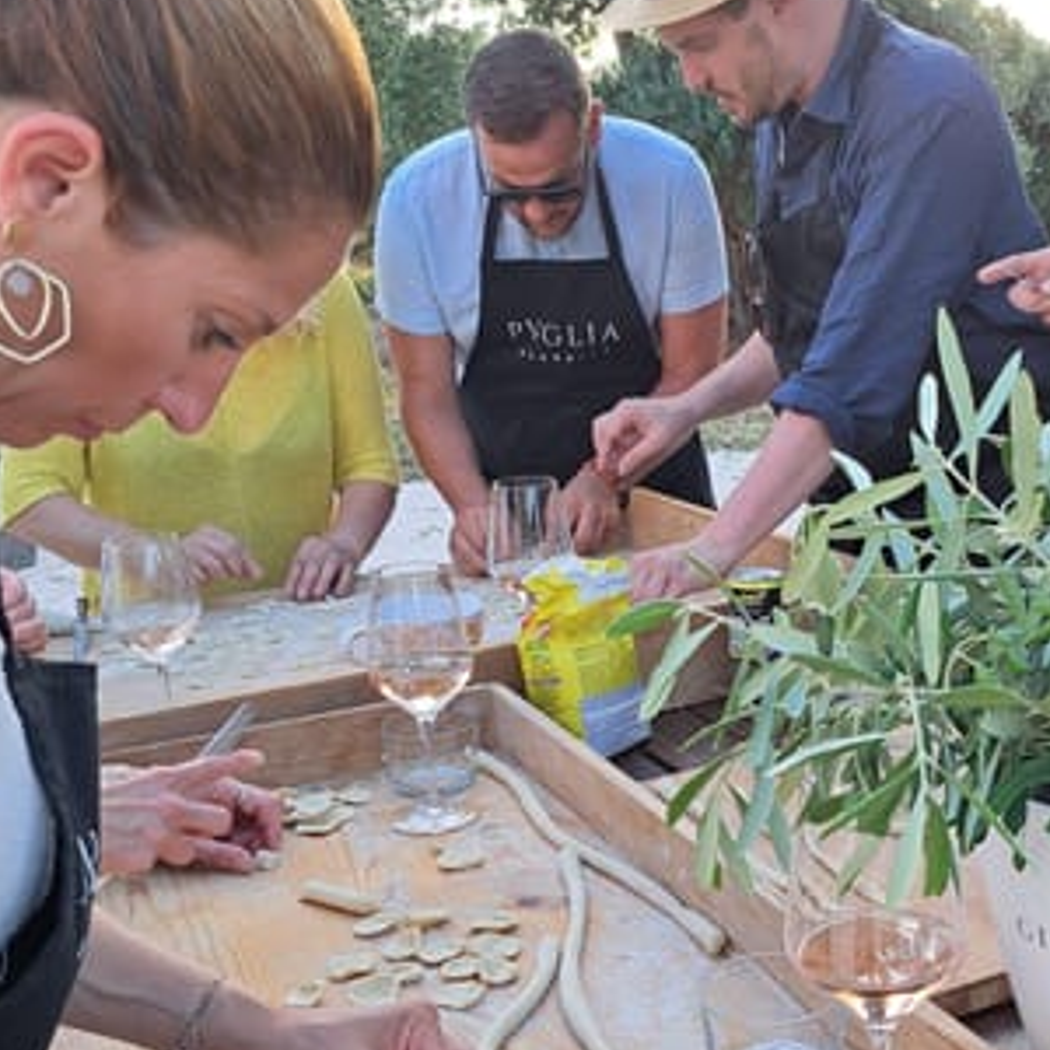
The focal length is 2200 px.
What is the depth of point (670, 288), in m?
3.07
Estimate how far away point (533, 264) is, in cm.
301.1
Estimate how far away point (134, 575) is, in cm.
194.3
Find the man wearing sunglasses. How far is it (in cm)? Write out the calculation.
Position in the image: (544, 288)
Endpoints: (481, 568), (551, 36)
Apparent size = √((551 - 481)² + (568 - 36)²) = 537 px
True size ≈ 74.3 cm
Depth = focal length · true size / apparent size = 2200 · 74.3 / 537 = 304.4 cm
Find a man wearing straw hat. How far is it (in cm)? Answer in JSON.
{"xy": [820, 190], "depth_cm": 263.2}
